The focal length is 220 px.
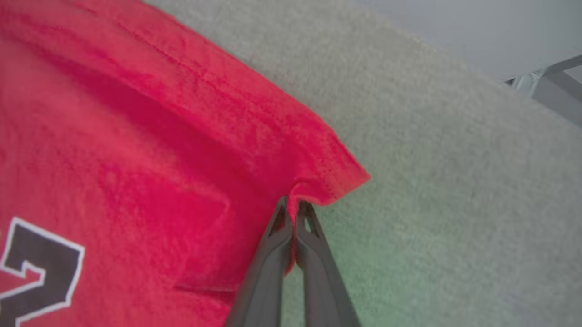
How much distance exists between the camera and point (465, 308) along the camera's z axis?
114mm

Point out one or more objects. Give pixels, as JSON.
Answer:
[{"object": "garment", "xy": [336, 181]}]

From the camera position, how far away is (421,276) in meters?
0.109

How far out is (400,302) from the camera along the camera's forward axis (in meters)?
0.109

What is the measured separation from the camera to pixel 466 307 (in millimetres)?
115

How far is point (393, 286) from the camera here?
0.107 m

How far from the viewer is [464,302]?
0.113 meters

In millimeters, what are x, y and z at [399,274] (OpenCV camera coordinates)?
(53, 54, 106)

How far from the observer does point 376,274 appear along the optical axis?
10.6 centimetres

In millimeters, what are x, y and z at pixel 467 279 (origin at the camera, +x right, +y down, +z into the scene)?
(90, 60, 109)

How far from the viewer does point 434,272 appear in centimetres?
11.0
